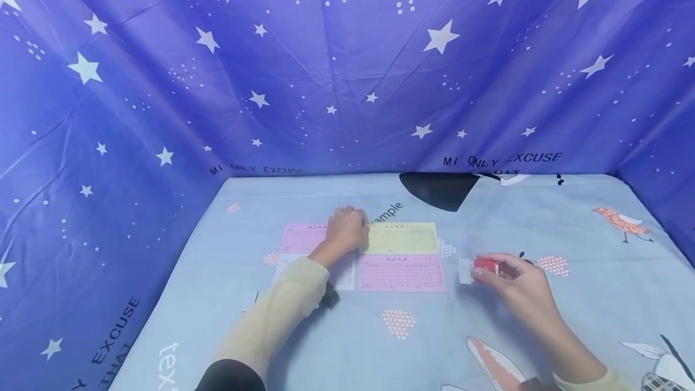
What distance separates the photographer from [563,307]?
0.481 metres

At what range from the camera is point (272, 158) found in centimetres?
70.8

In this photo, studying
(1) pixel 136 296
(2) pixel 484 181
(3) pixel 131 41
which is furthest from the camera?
(2) pixel 484 181

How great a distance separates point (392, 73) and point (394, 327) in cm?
48.5

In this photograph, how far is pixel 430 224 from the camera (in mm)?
619

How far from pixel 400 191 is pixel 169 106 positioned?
560 millimetres

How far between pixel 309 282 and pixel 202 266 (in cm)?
31.1

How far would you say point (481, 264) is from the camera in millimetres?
439

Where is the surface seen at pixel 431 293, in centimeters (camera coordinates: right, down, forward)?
(15.7, 20.3, 52.7)

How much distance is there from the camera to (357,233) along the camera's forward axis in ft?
1.807

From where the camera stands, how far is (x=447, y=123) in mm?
581

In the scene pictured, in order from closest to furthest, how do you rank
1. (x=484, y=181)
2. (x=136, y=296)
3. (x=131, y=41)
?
(x=131, y=41)
(x=136, y=296)
(x=484, y=181)

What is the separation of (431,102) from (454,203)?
0.884ft

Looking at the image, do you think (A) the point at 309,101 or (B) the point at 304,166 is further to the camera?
(B) the point at 304,166

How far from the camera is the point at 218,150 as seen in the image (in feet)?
2.333

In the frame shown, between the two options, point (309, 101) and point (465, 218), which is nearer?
point (309, 101)

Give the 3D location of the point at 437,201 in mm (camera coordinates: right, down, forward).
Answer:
(214, 14, 661)

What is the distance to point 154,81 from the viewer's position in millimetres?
523

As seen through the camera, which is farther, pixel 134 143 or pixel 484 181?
pixel 484 181

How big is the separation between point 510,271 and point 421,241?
0.190 metres

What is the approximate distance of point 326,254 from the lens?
0.510 metres

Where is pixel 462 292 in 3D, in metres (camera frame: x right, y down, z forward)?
(0.213, 0.199, 0.522)

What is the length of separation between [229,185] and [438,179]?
56.9cm
